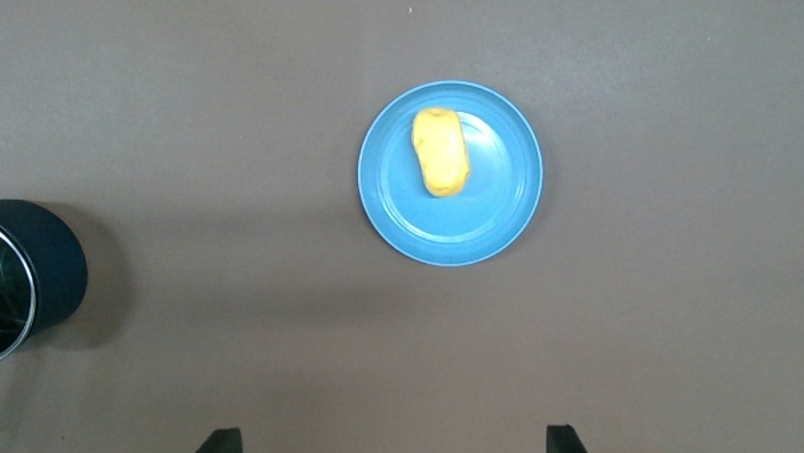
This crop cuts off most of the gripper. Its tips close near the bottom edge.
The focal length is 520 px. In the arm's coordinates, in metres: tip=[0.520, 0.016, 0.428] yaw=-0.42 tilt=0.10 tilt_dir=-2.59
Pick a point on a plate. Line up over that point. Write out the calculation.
Plate: at (462, 228)
Going straight down, the gripper lands at: (437, 225)
Gap right in the image: about 0.028 m
Gap up in the image: about -0.004 m
Image right, in the arm's axes = (cos(yaw), sin(yaw)) = (cos(-0.42), sin(-0.42)) = (0.913, -0.408)
Image up, in the arm's axes = (-sin(yaw), cos(yaw)) = (0.408, 0.913)
Move = gap right * image right + gap up * image up = 0.028 * (0.913, -0.408) + (-0.004) * (0.408, 0.913) = (0.024, -0.015) m
Target = tip + move = (0.520, 0.016) + (0.024, -0.015) = (0.544, 0.001) m
Length of the move = sqrt(0.024^2 + (-0.015)^2) = 0.028 m
Lined up to begin with (within 0.02 m)? 0.028 >= 0.02, so no
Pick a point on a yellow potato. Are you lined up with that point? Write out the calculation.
Yellow potato: at (435, 132)
Going straight down, the gripper lands at: (437, 225)
Gap right in the image: about 0.001 m
Gap up in the image: about 0.100 m
Image right, in the arm's axes = (cos(yaw), sin(yaw)) = (cos(-0.42), sin(-0.42)) = (0.913, -0.408)
Image up, in the arm's axes = (-sin(yaw), cos(yaw)) = (0.408, 0.913)
Move = gap right * image right + gap up * image up = 0.001 * (0.913, -0.408) + 0.100 * (0.408, 0.913) = (0.042, 0.091) m
Target = tip + move = (0.520, 0.016) + (0.042, 0.091) = (0.562, 0.107) m
Length of the move = sqrt(0.042^2 + 0.091^2) = 0.100 m
Lined up (within 0.02 m)? 0.100 >= 0.02, so no
